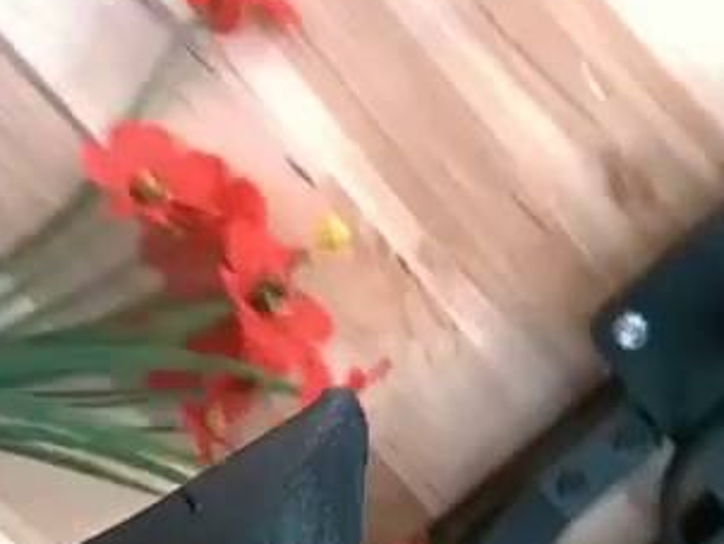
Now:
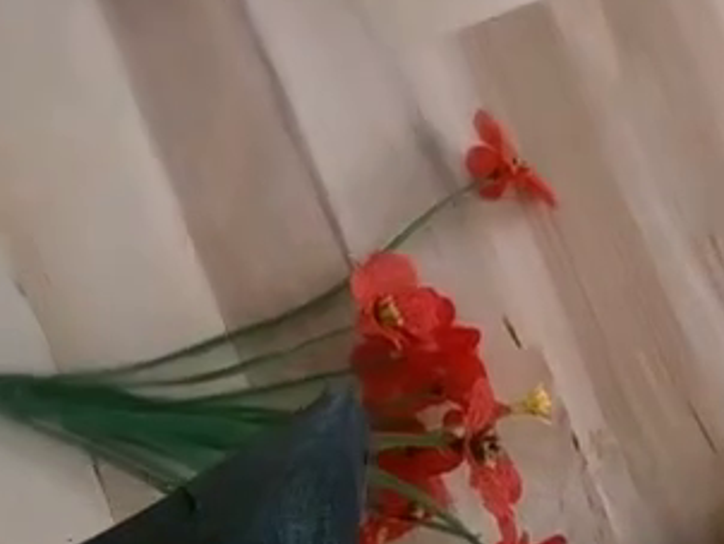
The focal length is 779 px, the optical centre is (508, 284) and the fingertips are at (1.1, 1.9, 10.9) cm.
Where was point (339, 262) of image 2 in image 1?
[81, 148]
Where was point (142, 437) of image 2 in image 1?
out of view
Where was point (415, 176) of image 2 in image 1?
[134, 27]
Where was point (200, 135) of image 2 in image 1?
out of view
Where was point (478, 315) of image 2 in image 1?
[255, 162]
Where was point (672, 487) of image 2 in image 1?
[515, 280]
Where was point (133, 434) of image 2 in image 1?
out of view
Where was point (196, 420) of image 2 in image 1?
out of view
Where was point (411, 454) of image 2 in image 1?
[223, 327]
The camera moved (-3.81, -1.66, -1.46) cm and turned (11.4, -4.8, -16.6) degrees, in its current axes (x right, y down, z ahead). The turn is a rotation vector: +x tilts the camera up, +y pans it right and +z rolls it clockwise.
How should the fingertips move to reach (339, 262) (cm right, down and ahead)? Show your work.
In image 1: (81, 148)
Lens distortion: small
Without the rotation = (81, 148) rotated by (-11.4, 4.8, 16.6) degrees = (203, 205)
Shift in x = 203 - 339 = -136 px
Pixels from centre = 203 - 508 = -305 px
Depth = (focal length * move right - pixels from centre * move ahead) / shift = (779 * (-3.81) - (-305) * (-1.46)) / (-136) = (-2967.99 - 445.3) / (-136) = -3413.29 / (-136) = 25.1 cm
Right of the camera = (x - centre x) * depth / focal length = (339 - 508) * 25.1 / 779 = -5.4 cm
Down from the camera = (y - centre y) * depth / focal length = (262 - 284) * 25.1 / 779 = -0.7 cm
From the fingertips = (right, down, depth) - fingertips = (-5.4, -0.7, 25.1) - (1.1, 1.9, 10.9) = (-6.5, -2.6, 14.2) cm
Would the fingertips close on that exact spot? no
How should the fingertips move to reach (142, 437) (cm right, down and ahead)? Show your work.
In image 1: out of view, so can't triangulate
Depth ~ 23.3 cm
Right of the camera ~ -11.1 cm
Down from the camera ~ 4.6 cm
From the fingertips = (right, down, depth) - fingertips = (-11.1, 4.6, 23.3) - (1.1, 1.9, 10.9) = (-12.2, 2.7, 12.4) cm
Would the fingertips close on that exact spot? no
